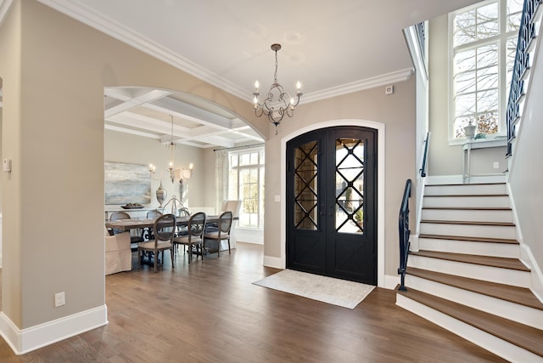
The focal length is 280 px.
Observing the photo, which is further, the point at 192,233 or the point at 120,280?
the point at 192,233

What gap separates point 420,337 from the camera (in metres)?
2.57

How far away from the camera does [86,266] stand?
8.77ft

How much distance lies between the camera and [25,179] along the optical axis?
2.32 meters

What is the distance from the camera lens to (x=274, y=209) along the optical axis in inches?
203

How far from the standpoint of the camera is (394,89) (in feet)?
13.0

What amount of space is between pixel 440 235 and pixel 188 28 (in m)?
4.04

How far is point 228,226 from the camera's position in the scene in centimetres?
625

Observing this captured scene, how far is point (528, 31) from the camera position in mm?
3047

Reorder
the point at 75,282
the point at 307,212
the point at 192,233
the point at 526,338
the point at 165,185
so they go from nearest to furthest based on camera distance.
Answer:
the point at 526,338
the point at 75,282
the point at 307,212
the point at 192,233
the point at 165,185

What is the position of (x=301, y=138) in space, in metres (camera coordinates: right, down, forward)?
(0.52, -0.74, 4.86)

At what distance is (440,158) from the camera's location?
5.87m

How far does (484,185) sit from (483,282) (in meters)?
1.89

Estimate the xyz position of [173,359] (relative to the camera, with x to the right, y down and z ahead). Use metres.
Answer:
(-0.78, 1.41, 2.22)

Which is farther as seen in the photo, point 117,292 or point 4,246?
point 117,292

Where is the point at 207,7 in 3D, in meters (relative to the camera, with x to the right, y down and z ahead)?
(-0.59, -1.59, 2.55)

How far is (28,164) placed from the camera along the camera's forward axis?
2.34 m

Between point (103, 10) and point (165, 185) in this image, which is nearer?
point (103, 10)

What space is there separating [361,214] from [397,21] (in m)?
2.56

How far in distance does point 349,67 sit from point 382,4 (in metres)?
1.23

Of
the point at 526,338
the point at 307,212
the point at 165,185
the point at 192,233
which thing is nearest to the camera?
the point at 526,338

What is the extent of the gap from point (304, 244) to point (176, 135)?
4549 millimetres

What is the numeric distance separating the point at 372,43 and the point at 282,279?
3440mm
